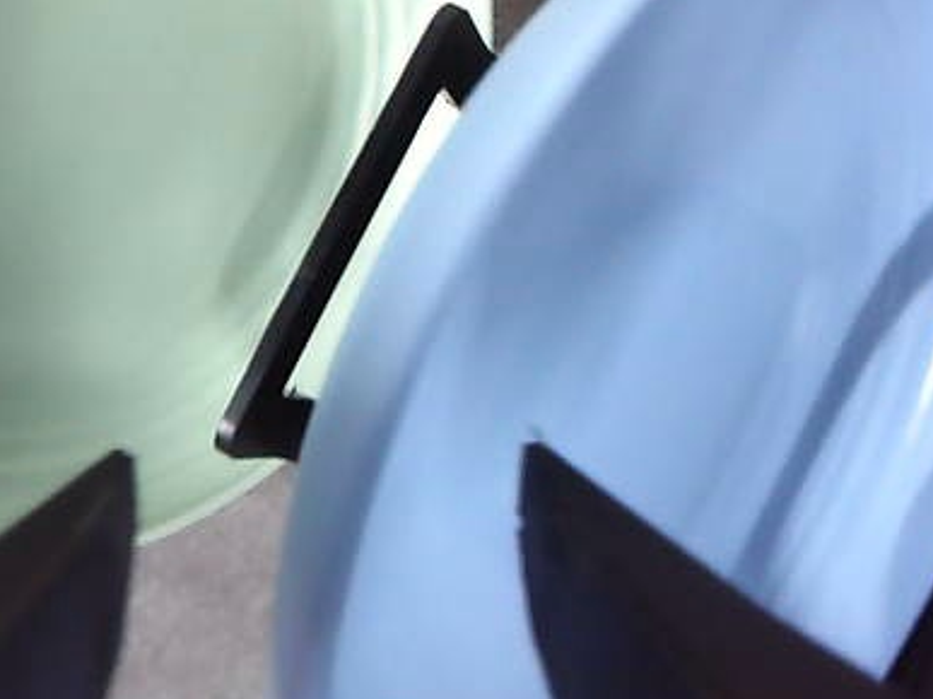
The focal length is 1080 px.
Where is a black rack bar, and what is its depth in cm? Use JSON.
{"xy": [341, 239], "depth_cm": 22.4}
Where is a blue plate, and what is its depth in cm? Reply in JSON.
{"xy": [736, 324], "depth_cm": 19.5}
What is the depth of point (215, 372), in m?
0.264
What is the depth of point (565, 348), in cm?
16.2
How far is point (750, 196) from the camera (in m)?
0.180
